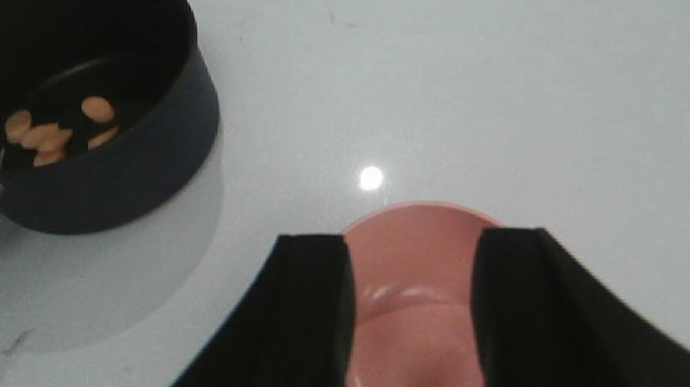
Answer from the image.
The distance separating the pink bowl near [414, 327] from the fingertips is 24 cm.
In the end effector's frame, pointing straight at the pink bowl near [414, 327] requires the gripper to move down.
